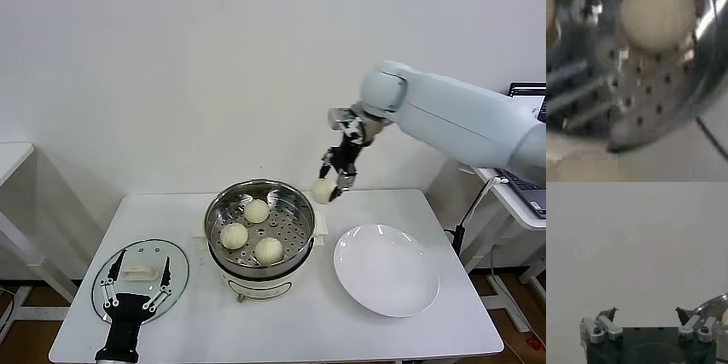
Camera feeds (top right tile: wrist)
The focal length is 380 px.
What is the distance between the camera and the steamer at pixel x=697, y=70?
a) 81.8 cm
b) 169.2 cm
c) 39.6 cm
c)
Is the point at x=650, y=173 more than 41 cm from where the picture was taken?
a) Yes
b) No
a)
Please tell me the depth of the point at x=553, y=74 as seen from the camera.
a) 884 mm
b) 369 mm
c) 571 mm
b)
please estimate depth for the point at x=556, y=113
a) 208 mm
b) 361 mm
b)
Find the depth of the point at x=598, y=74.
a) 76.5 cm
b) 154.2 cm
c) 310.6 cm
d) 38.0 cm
d)
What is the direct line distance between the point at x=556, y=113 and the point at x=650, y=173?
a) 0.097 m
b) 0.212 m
b)
